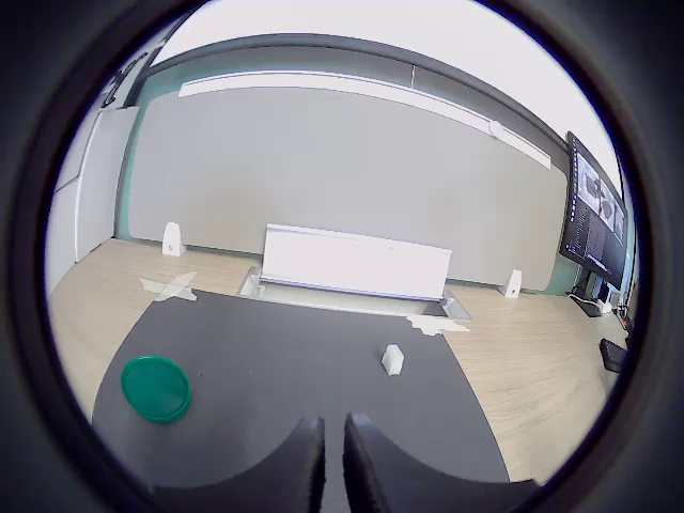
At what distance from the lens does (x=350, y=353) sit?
316 mm

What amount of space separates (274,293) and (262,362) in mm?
214

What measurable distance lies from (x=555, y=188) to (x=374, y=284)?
1.578 feet

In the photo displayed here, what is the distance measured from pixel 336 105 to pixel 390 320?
1.081ft

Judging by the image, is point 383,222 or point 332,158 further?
point 383,222

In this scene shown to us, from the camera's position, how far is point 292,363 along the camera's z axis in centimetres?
28.1

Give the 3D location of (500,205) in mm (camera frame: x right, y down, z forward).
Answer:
(294, -112, 487)

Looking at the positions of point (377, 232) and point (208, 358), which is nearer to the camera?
point (208, 358)

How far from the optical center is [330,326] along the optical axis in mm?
361

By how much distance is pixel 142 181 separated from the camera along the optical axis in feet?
1.36

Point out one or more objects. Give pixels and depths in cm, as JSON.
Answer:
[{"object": "white terminal", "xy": [393, 360], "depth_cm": 28.6}, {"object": "green lid", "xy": [156, 389], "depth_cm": 18.4}]

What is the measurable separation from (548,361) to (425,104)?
18.23 inches

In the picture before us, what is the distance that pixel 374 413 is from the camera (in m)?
0.23

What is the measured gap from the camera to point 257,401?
0.727 feet

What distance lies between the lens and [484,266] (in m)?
0.53

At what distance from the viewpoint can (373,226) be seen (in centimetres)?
48.8

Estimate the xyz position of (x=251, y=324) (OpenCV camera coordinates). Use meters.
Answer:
(-0.108, 0.069, 0.332)
